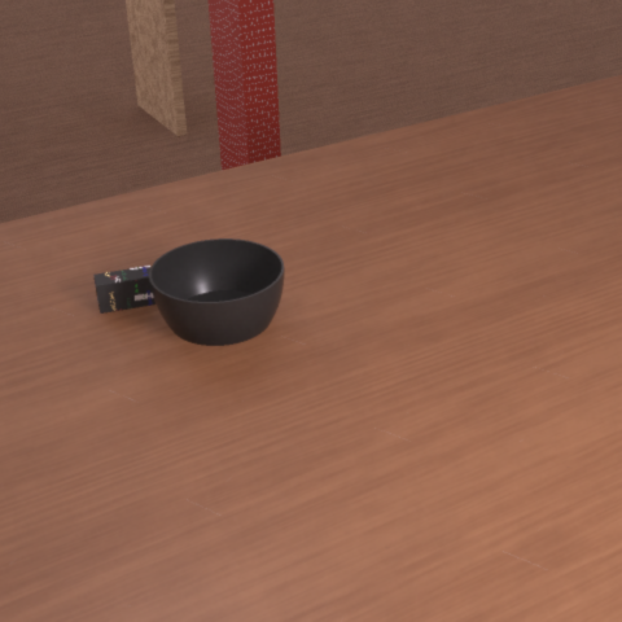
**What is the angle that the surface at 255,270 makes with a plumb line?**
14°

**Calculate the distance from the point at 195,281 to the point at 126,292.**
7.3 cm

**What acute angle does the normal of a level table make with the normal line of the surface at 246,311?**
83°

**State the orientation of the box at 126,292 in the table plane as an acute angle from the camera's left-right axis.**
16°

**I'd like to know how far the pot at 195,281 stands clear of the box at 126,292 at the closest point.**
1.1 cm

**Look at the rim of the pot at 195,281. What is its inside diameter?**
12.9 cm

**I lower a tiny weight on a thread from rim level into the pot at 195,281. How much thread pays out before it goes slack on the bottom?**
5.4 cm

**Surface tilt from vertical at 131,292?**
0°

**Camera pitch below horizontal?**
31°

